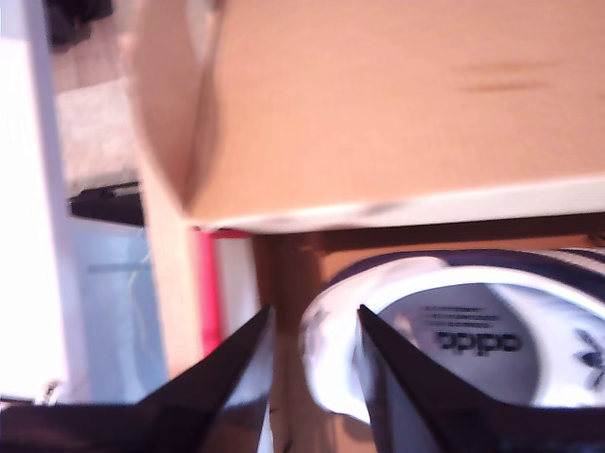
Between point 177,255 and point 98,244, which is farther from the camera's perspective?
point 98,244

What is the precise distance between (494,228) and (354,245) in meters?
0.076

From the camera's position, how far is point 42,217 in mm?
273

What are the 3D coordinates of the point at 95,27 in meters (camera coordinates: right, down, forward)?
(-0.601, -0.565, 1.224)

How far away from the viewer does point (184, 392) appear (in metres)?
0.082

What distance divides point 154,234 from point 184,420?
0.694ft

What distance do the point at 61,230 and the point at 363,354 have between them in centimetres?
24.5

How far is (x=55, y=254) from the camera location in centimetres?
27.5

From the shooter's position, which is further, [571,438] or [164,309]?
[164,309]

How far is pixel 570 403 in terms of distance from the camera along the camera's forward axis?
165 mm

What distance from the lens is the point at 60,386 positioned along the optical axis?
27.1cm

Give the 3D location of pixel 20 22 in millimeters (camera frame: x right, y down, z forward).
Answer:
(-181, -129, 270)

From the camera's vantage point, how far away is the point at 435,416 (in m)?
0.072

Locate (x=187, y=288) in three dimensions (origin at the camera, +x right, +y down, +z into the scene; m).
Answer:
(-0.072, 0.037, 0.258)

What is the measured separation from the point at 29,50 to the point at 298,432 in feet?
0.940

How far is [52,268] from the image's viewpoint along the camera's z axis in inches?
10.75

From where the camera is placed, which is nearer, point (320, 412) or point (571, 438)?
point (571, 438)

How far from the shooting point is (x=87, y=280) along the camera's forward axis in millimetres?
454

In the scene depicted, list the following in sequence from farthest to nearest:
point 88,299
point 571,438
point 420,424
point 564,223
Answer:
point 88,299 → point 564,223 → point 420,424 → point 571,438

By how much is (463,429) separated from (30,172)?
0.970 ft

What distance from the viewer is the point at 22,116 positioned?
0.272 m

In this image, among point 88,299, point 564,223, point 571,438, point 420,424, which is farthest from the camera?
point 88,299
